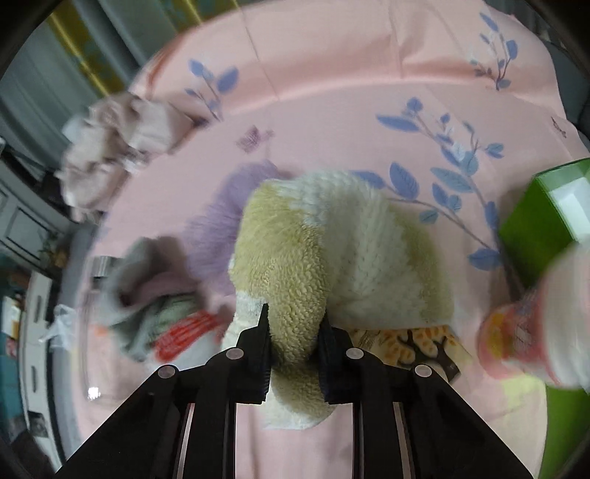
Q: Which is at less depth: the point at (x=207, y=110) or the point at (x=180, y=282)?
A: the point at (x=180, y=282)
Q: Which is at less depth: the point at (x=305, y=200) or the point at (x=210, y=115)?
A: the point at (x=305, y=200)
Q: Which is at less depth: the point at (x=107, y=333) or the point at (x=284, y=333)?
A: the point at (x=284, y=333)
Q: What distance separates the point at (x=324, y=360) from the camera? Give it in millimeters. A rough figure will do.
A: ~77 millimetres
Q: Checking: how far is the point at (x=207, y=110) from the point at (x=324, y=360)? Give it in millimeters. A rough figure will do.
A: ~484 millimetres
